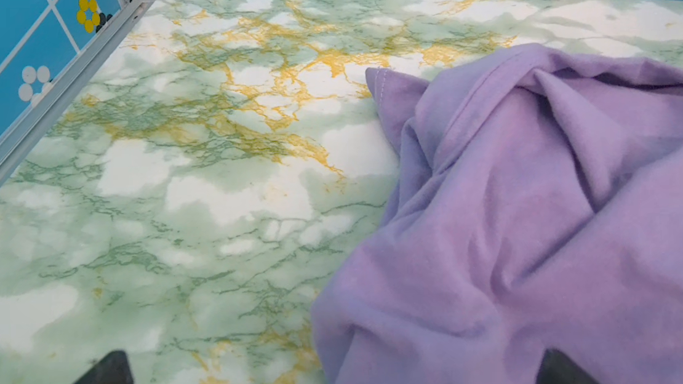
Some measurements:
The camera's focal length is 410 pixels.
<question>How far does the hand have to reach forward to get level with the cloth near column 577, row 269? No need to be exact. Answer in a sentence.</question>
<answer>The cloth near column 577, row 269 is 5cm ahead.</answer>
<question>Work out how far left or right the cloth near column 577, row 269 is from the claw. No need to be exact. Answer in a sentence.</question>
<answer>It comes to 9cm to the right.</answer>
